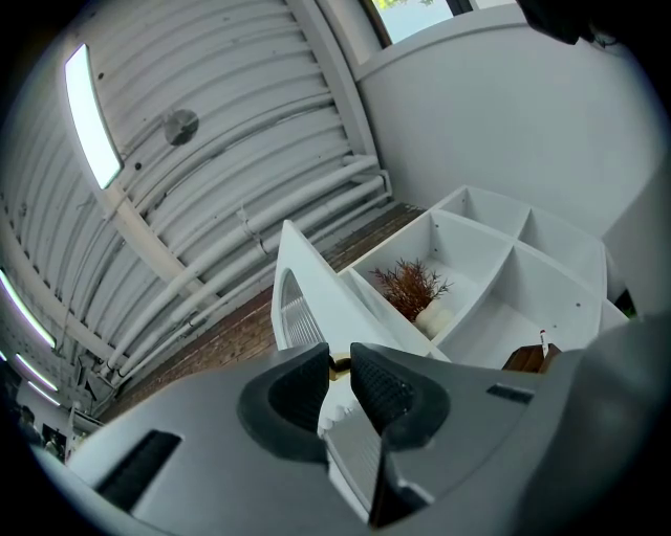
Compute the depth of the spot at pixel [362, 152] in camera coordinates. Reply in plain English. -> Looking through the camera, the spot at pixel [362, 152] is about 114.0cm away.
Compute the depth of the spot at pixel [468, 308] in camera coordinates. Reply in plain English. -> Looking through the camera, the spot at pixel [468, 308] is about 27.5cm away.
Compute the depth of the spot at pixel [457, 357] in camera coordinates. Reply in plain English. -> Looking through the camera, the spot at pixel [457, 357] is about 38.6cm away.
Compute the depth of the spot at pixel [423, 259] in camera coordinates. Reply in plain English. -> Looking through the camera, the spot at pixel [423, 259] is about 66.0cm away.
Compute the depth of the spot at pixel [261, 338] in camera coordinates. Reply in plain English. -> Looking through the camera, the spot at pixel [261, 338] is about 80.1cm away.
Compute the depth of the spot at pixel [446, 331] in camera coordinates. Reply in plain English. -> Looking through the camera, the spot at pixel [446, 331] is about 26.6cm away.
